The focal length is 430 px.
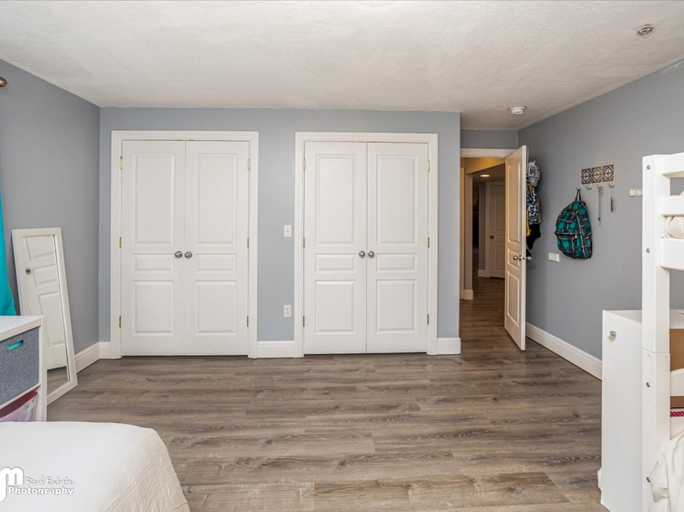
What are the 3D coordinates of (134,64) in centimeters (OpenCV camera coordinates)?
(-146, -135, 303)

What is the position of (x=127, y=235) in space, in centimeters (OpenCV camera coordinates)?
(-208, -20, 418)

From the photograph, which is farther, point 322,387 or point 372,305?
point 372,305

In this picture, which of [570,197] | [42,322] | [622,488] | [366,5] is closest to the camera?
[622,488]

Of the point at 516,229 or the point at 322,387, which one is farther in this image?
the point at 516,229

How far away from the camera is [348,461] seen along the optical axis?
2.31 m

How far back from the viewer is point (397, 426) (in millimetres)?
2703

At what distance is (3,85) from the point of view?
2810mm

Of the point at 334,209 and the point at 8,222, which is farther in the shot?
the point at 334,209

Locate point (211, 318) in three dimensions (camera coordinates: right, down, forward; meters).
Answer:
(-1.28, 0.61, 4.22)

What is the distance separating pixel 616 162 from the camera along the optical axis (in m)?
3.41

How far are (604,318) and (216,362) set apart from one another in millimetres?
3283

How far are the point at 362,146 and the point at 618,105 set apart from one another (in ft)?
7.18

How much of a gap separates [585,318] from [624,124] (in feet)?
5.57

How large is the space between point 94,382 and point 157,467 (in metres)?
2.54

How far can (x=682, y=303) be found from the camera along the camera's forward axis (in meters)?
2.80

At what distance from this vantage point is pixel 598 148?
363 cm

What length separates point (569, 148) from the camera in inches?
160

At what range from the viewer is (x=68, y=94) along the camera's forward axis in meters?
3.66

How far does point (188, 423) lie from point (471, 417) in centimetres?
186

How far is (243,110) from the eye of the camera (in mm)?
4151

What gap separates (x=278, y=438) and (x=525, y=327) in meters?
3.05

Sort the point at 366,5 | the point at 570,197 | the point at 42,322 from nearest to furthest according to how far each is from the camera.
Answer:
1. the point at 366,5
2. the point at 42,322
3. the point at 570,197
